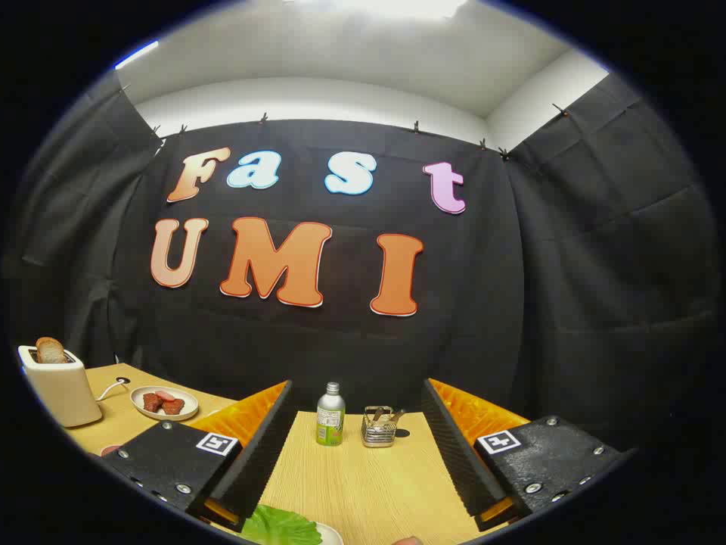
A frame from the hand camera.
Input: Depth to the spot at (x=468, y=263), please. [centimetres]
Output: Looks like 88.0 cm.
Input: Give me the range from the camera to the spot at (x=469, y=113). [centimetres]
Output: The depth is 156.1 cm.
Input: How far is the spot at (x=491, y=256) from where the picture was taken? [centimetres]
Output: Around 87.3 cm.
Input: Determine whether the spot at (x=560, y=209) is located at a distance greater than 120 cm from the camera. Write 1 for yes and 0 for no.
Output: 0
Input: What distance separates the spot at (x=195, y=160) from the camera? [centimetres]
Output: 90.8 cm.
